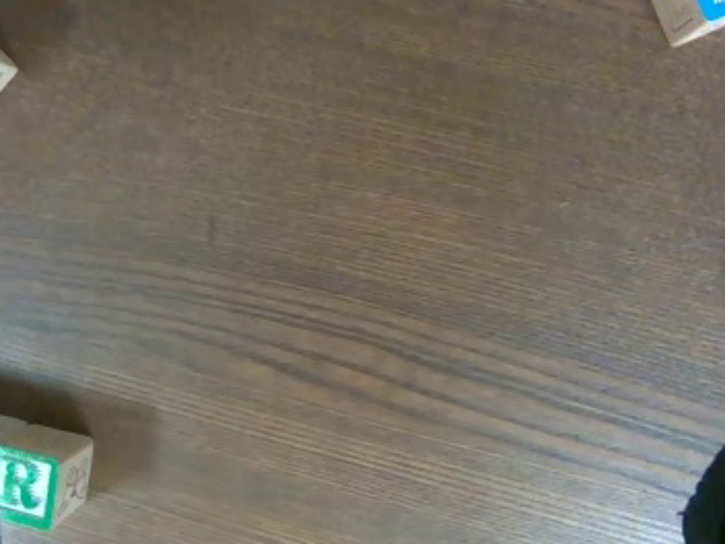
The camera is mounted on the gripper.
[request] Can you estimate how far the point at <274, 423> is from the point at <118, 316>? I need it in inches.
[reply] 3.1 in
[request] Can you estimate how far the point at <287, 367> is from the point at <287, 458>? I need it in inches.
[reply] 1.5 in
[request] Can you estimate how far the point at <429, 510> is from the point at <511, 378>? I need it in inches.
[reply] 2.5 in
